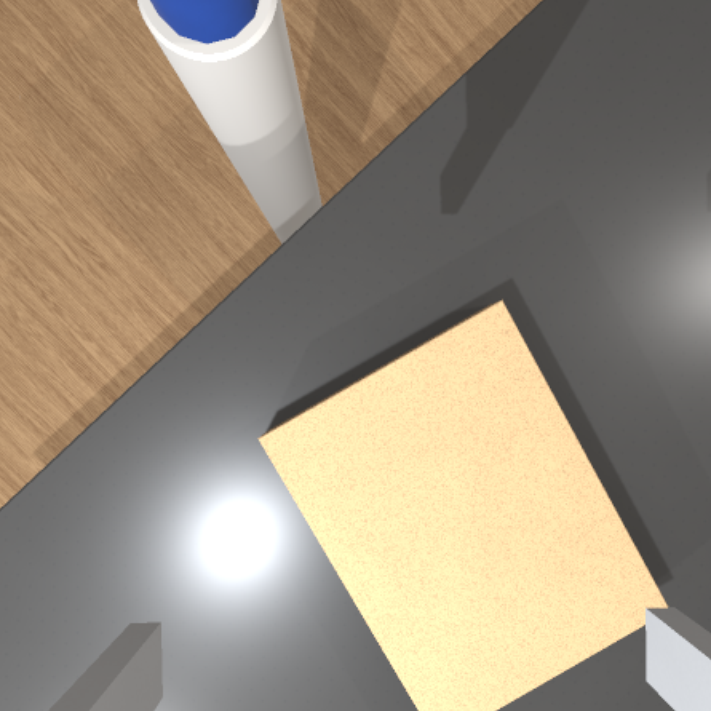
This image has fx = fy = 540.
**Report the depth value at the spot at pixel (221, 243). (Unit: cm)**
Maybe 114.0 cm.

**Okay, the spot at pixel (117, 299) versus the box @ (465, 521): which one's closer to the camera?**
That's the box @ (465, 521).

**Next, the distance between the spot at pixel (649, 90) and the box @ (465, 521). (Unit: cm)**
Around 32.5 cm, point to point.

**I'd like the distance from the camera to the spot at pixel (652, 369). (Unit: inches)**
Maybe 15.0 in.

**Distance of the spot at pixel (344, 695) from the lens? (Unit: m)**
0.379 m, roughly.

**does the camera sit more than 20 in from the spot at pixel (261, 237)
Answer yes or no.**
Yes

